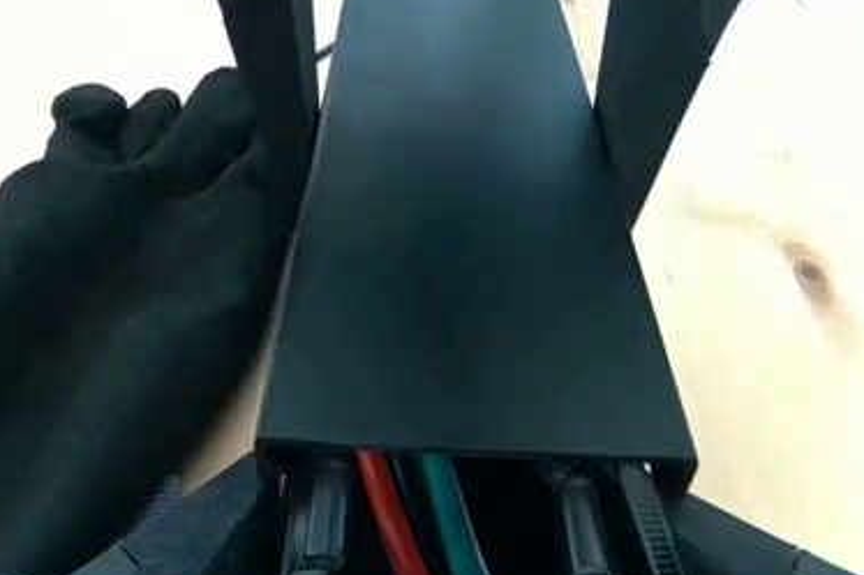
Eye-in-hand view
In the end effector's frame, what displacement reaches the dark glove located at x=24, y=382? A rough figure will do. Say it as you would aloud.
eight centimetres left; zero centimetres up; four centimetres forward
